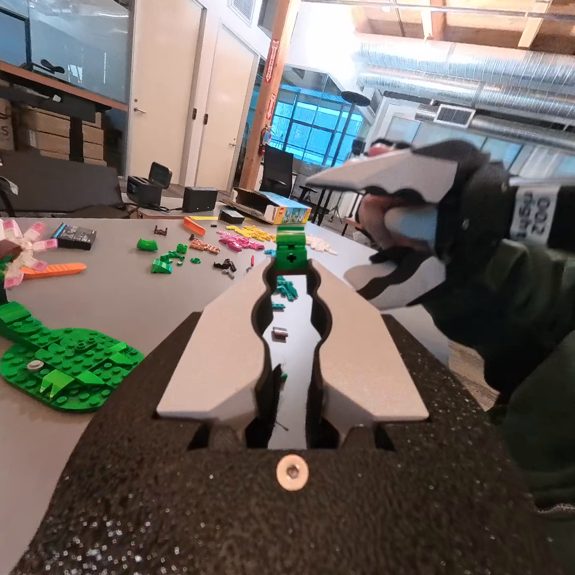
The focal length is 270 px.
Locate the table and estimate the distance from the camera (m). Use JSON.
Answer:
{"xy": [116, 293], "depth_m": 0.287}

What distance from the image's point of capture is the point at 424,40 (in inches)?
155.26

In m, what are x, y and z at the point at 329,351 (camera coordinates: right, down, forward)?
(0.013, 0.019, 0.080)

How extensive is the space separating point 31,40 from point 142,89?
109.4 centimetres

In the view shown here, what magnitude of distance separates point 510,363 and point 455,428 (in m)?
0.346

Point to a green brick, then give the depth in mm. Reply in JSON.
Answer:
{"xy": [291, 250], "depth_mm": 135}

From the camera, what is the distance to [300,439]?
7.83 inches

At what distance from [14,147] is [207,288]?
164.22 inches

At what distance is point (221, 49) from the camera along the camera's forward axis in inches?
162.00

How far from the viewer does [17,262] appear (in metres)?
0.210

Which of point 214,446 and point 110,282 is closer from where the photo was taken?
point 214,446

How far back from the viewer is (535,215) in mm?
177

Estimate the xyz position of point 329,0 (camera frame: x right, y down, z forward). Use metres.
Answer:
(0.573, -3.946, 3.675)

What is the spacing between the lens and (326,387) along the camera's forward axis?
70 mm

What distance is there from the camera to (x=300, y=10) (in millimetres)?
4221

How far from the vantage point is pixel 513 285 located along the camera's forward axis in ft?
0.912

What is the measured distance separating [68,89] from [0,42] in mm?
931

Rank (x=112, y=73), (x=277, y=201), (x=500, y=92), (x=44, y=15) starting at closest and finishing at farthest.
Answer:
(x=277, y=201) < (x=44, y=15) < (x=112, y=73) < (x=500, y=92)

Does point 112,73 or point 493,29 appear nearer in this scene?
point 112,73
